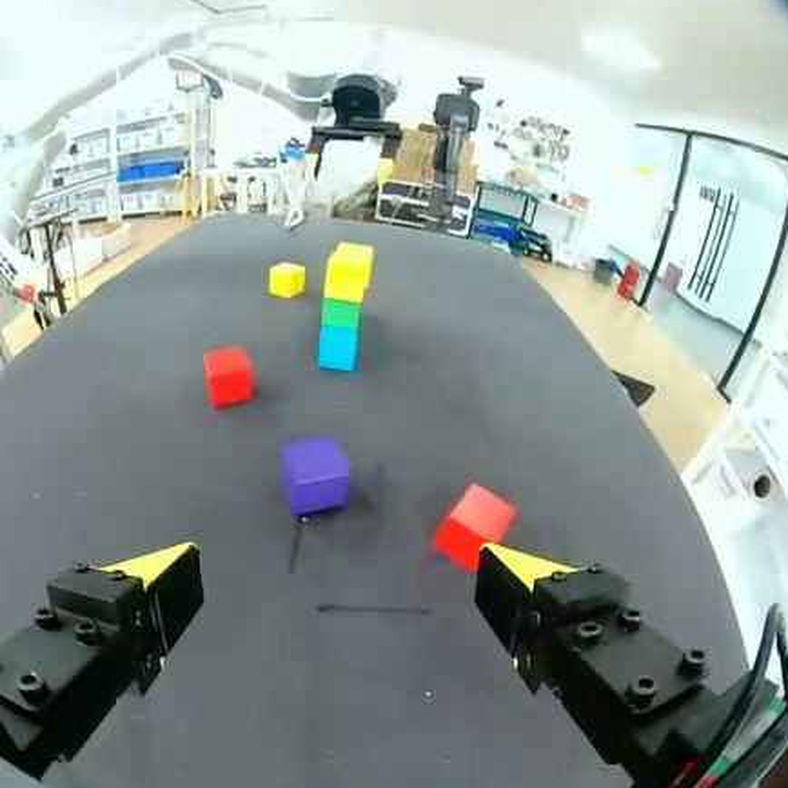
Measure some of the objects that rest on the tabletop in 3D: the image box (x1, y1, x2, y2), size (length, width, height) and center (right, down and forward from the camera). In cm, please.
1. purple cube: [281, 438, 350, 516]; [3.3, 3.0, 2.9]; [-4.4, 4.7, 20.5] cm

